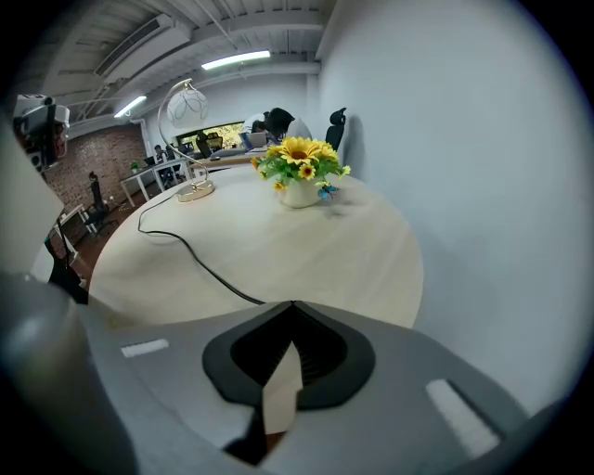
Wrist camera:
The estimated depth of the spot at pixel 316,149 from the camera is twenty-seven centimetres.
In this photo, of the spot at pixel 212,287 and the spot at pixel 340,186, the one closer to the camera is the spot at pixel 212,287.
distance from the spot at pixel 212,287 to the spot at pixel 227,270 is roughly three centimetres
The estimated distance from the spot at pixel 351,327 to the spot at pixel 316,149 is thirty centimetres.
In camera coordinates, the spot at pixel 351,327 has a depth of six centimetres.
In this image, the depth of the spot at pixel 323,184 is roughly twenty-five centimetres.
